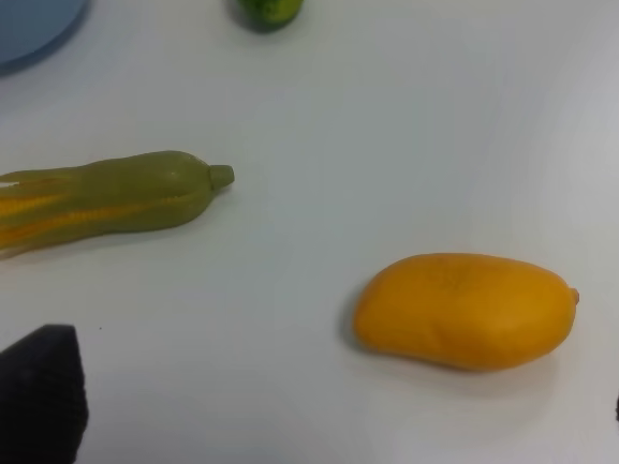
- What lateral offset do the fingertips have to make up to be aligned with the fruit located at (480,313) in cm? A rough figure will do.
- right 7cm
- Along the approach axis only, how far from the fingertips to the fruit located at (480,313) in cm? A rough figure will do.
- 19cm
